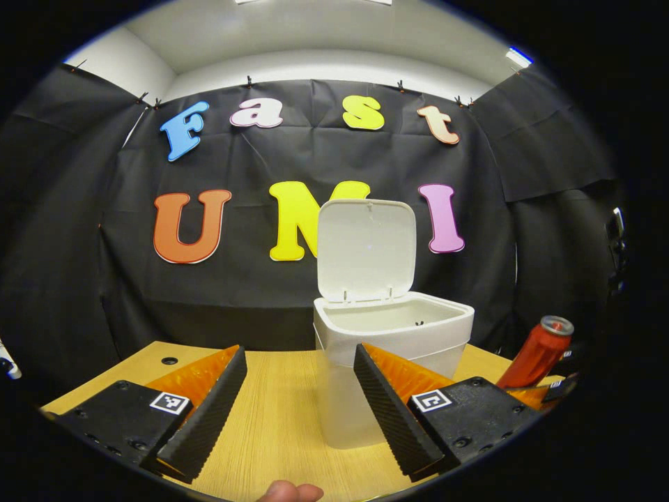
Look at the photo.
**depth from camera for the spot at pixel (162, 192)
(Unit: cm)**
58.5 centimeters

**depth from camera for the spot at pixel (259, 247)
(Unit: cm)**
65.6 centimeters

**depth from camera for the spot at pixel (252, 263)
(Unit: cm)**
64.1 centimeters

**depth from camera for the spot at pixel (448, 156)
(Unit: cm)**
79.6 centimeters

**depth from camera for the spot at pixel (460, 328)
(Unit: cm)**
20.0 centimeters

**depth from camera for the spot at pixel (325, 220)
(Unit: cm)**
35.6 centimeters

